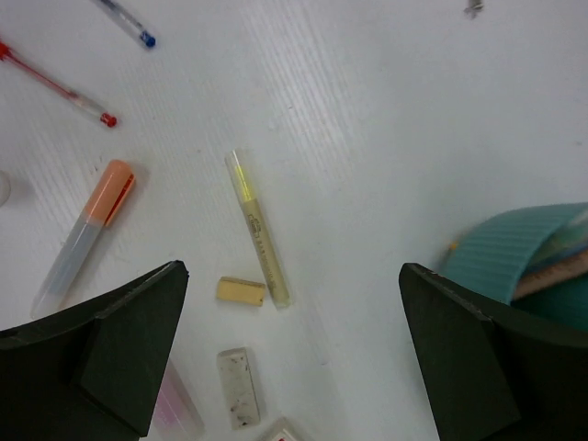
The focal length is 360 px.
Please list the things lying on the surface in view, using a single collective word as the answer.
Stationery

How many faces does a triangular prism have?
A triangular prism has five faces.

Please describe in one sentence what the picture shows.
The picture shows two black gripper fingers above a pale surface on which pens, small blocks and a blue-green container are placed.

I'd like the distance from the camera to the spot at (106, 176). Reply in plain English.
Along the camera's viewing axis, the spot at (106, 176) is 24.4 centimeters out.

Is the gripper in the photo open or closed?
The gripper is open.

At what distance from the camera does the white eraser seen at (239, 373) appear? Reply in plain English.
In camera coordinates, the white eraser seen at (239, 373) has a depth of 25.7 centimeters.

